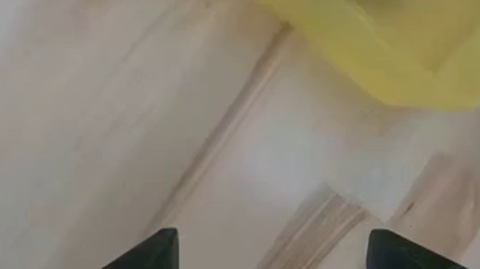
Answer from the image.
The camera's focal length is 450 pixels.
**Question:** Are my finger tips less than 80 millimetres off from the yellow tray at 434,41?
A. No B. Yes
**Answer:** A

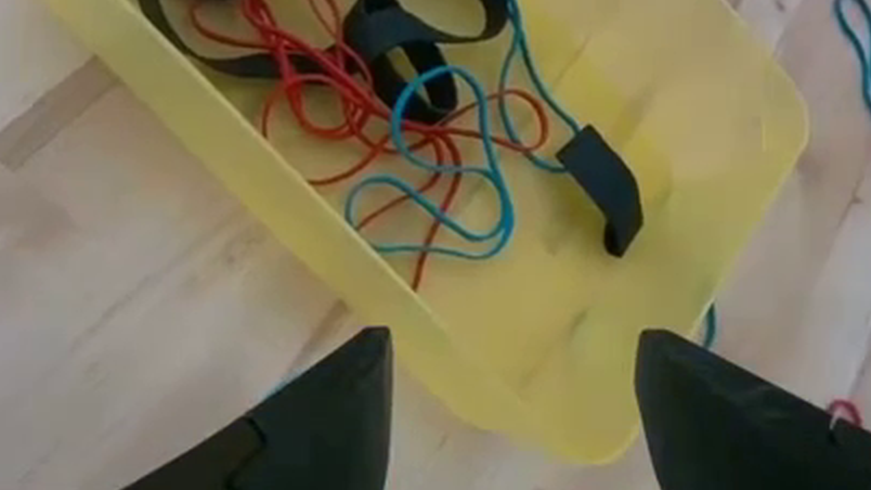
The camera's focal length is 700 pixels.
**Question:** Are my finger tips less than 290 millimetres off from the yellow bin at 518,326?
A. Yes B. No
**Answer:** A

